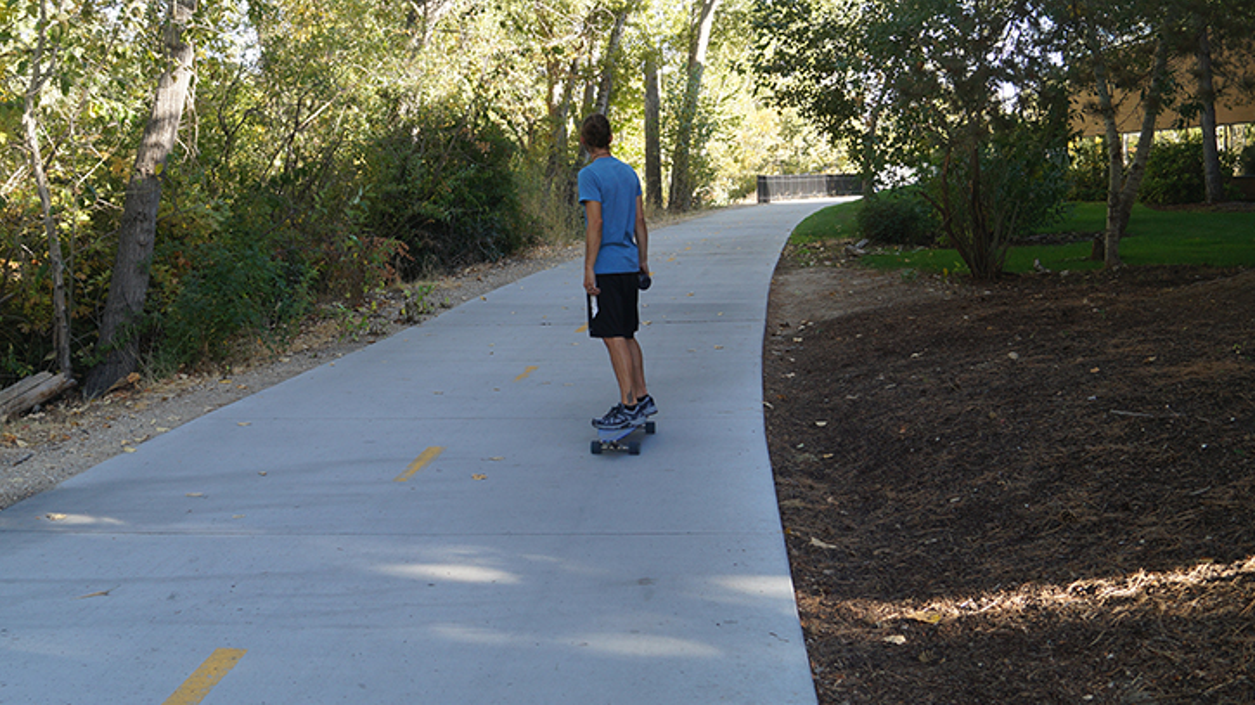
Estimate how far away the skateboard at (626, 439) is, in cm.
709.8
